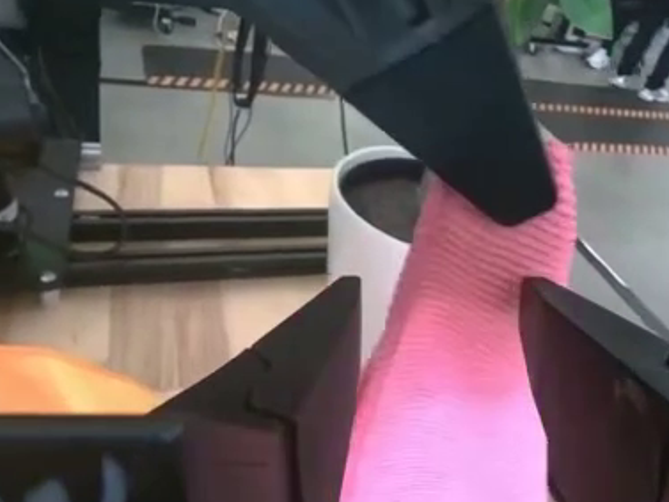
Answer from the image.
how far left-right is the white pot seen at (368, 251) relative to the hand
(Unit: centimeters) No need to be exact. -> Left 2 cm
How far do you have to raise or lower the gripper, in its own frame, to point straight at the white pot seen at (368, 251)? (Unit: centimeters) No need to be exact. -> Down 10 cm
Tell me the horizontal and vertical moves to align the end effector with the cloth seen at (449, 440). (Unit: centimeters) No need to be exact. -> Right 0 cm, down 3 cm
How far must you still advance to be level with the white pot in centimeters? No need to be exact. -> Roughly 23 cm
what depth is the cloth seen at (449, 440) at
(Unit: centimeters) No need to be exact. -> Roughly 12 cm
